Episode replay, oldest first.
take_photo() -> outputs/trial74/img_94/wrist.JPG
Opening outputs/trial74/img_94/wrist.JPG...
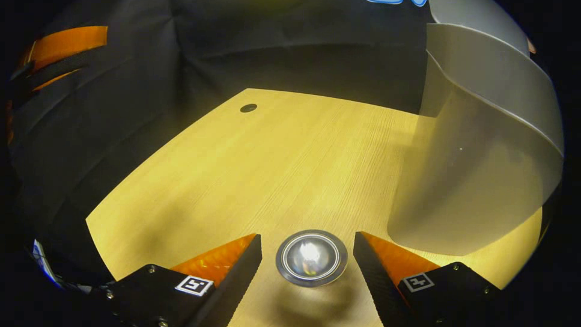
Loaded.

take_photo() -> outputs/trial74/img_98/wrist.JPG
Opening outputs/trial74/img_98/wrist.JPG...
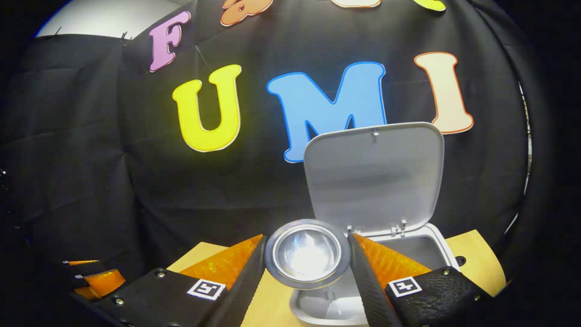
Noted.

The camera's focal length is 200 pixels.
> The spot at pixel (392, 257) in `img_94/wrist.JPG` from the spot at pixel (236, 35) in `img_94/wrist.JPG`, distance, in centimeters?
about 75.8 centimetres
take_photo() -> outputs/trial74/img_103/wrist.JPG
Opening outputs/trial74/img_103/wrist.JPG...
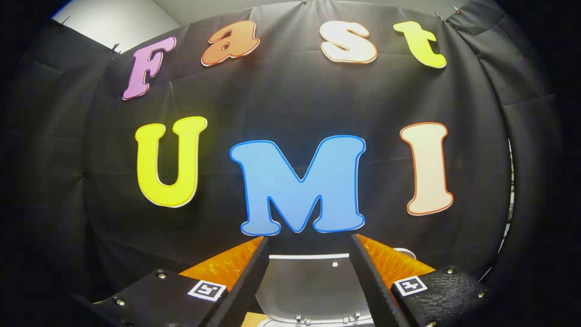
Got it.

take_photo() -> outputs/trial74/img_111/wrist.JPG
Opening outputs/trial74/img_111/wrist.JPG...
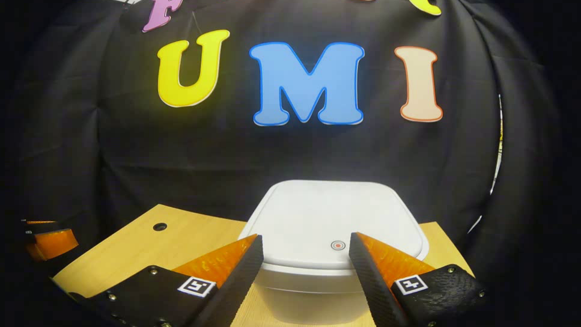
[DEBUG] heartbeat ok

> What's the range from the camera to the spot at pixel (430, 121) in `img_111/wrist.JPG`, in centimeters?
about 50.9 centimetres
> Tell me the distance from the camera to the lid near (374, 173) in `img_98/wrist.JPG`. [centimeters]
about 23.9 centimetres
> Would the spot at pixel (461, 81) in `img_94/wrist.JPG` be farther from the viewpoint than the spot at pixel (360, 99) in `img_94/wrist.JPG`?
nope
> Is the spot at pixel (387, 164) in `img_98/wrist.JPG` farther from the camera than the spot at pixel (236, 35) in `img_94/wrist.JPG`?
nope
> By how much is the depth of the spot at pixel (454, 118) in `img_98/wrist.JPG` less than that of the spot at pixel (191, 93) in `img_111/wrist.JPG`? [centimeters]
12.5 centimetres
